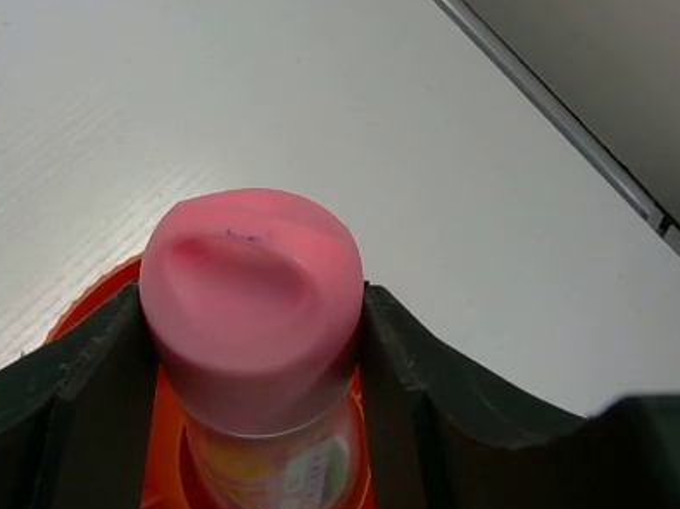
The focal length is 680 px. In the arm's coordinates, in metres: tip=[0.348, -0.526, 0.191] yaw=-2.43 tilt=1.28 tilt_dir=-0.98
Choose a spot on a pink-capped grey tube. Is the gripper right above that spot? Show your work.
Pink-capped grey tube: pixel (249, 294)
Spot straight below the gripper: (258, 300)
Offset right in the image ≈ -0.009 m
Offset up in the image ≈ -0.004 m
Image right, in the arm's axes = (cos(yaw), sin(yaw)) = (cos(-2.43), sin(-2.43)) = (-0.757, -0.653)
Image up, in the arm's axes = (-sin(yaw), cos(yaw)) = (0.653, -0.757)
Move = offset right · image right + offset up · image up = -0.009 · (-0.757, -0.653) + (-0.004) · (0.653, -0.757) = (0.004, 0.009) m
New position = tip + move = (0.348, -0.526) + (0.004, 0.009) = (0.352, -0.517) m
Distance to move = √(0.004² + 0.009²) = 0.010 m
Lined up (within 0.02 m)? 0.010 < 0.02, so yes
